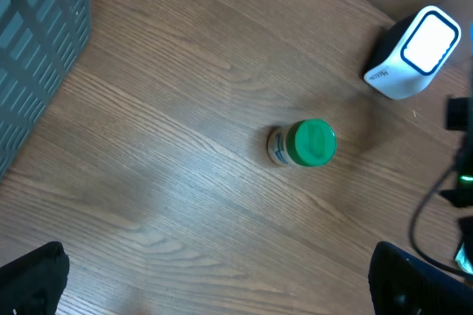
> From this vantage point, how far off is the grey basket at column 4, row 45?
About 19.2 cm
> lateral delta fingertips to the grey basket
Left 13.6 cm
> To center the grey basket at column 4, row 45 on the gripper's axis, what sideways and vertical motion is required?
Left 13.6 cm, up 5.7 cm
